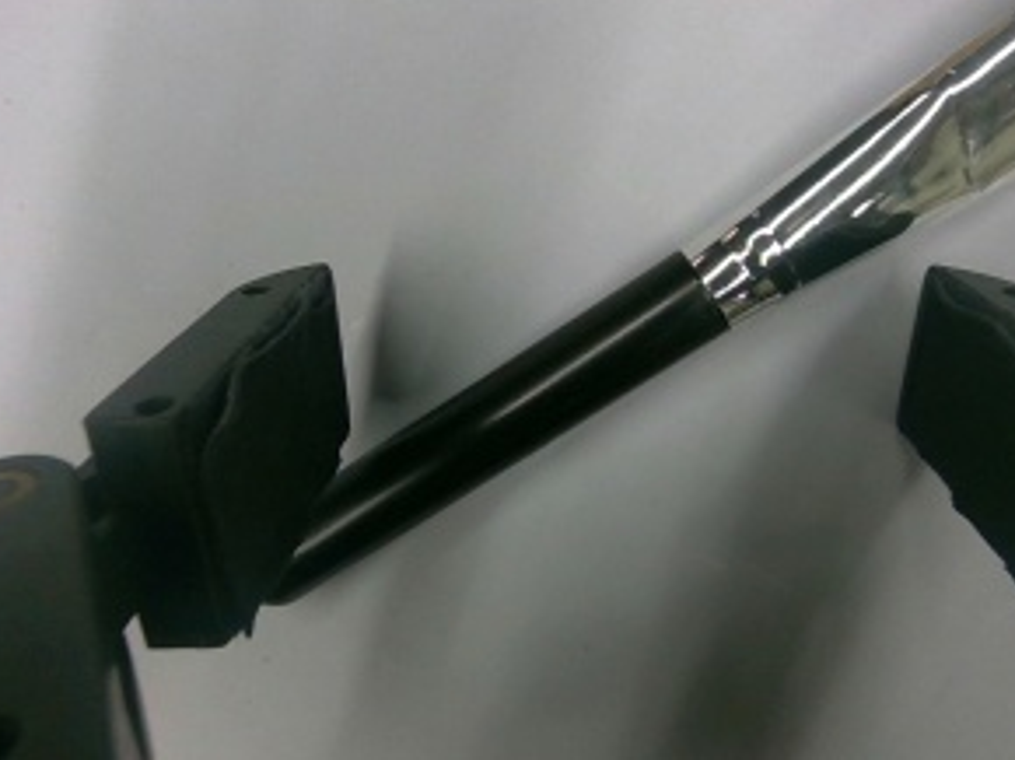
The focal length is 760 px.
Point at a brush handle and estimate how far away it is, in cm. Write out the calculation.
Pixel: (659, 316)
Endpoints: (460, 396), (504, 467)
Size in pixels = √((504 - 460)² + (467 - 396)²) = 84 px
True size ≈ 1.1 cm
Depth = focal length × true size / size in pixels = 760 × 1.1 / 84 = 10.0 cm
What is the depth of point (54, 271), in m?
0.114
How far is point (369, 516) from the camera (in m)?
0.100
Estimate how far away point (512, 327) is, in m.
0.110
